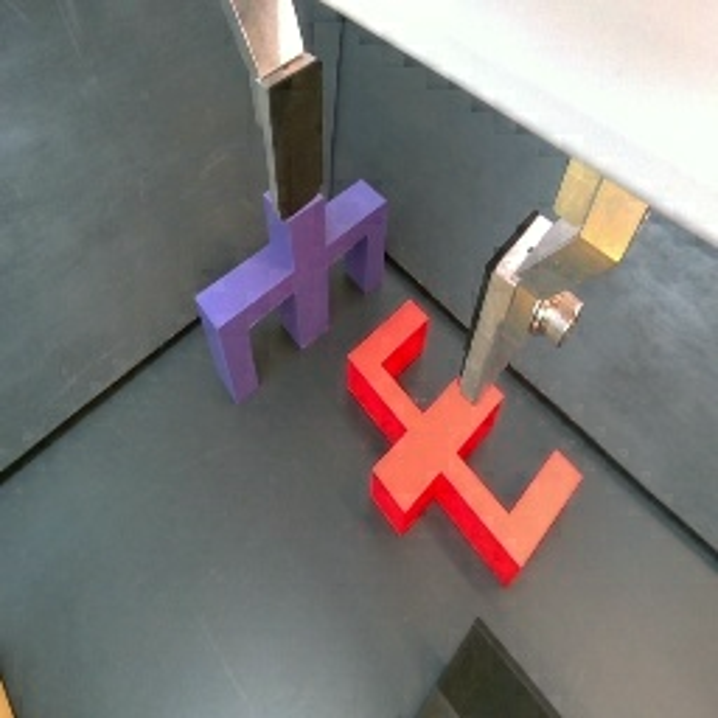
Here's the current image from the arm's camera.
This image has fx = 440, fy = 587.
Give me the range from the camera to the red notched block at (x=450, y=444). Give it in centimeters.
29.3 cm
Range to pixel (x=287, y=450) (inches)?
12.8 in
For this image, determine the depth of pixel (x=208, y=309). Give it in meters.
0.297 m
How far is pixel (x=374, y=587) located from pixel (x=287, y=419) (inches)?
4.5 in
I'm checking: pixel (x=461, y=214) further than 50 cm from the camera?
no
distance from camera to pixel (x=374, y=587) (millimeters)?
279 mm
